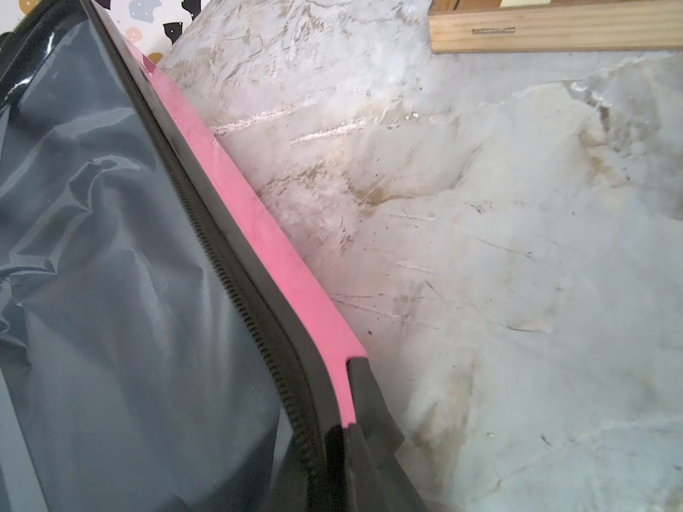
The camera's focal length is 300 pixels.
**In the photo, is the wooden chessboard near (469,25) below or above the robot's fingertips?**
Above

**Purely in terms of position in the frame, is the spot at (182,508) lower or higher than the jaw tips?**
Lower

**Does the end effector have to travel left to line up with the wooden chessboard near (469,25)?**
No

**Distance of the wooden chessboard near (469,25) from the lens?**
~19.7 centimetres

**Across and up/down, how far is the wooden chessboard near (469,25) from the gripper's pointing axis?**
9.1 centimetres to the right, 13.2 centimetres up

